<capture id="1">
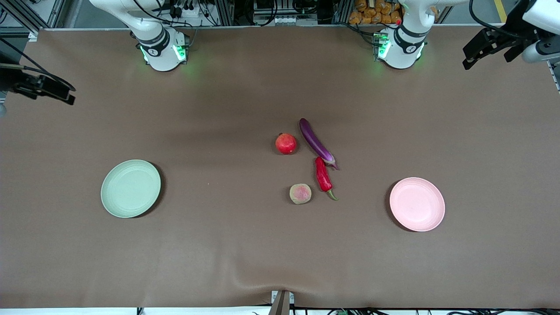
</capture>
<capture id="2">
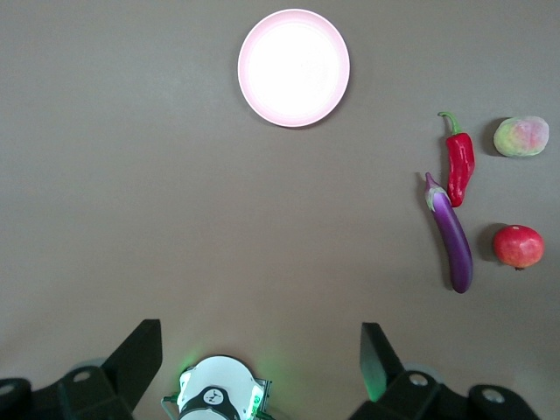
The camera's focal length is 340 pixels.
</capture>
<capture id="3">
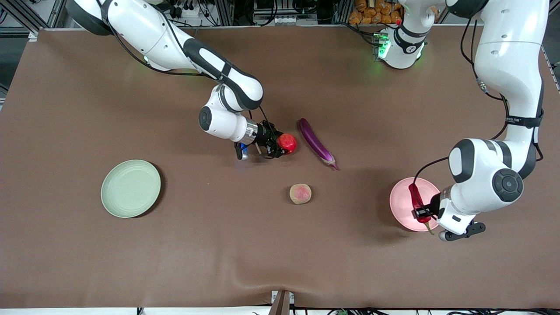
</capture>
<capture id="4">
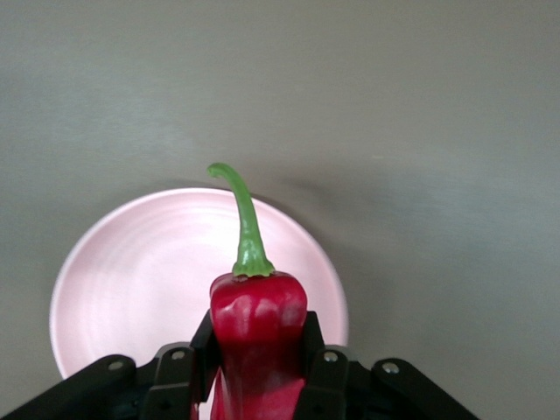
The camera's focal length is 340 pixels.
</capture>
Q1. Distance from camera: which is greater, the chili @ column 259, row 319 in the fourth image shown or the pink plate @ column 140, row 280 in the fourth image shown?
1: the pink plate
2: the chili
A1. 1: the pink plate

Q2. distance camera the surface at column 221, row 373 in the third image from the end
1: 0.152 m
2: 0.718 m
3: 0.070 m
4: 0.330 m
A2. 2: 0.718 m

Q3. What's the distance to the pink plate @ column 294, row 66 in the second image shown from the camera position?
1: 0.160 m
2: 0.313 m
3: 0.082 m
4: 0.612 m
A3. 4: 0.612 m

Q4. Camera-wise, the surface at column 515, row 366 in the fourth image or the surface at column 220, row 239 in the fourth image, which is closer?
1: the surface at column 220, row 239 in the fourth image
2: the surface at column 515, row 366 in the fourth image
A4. 1: the surface at column 220, row 239 in the fourth image

